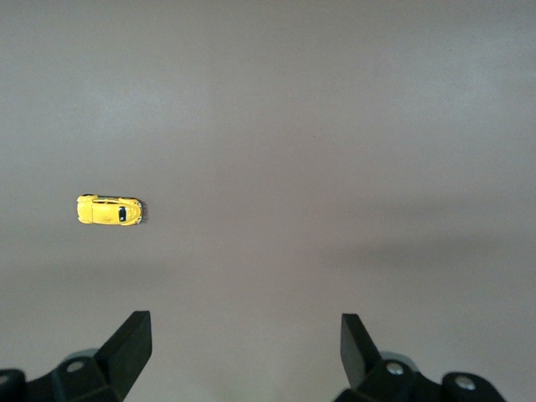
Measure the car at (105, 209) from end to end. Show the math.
Real span ≈ 10.8 cm
Endpoints: (76, 208), (143, 211)
Span in the image = √((143 − 76)² + (211 − 208)²) = 67 px
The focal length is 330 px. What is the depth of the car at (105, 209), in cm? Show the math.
Distance = focal length × real span ÷ span in the image = 330 × 10.8 ÷ 67 = 53.2 cm
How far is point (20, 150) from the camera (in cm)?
54.1
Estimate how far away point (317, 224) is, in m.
0.550
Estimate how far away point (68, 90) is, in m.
0.520
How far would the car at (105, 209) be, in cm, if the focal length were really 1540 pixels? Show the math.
Distance = focal length × real span ÷ span in the image = 1540 × 10.8 ÷ 67 = 248.2 cm
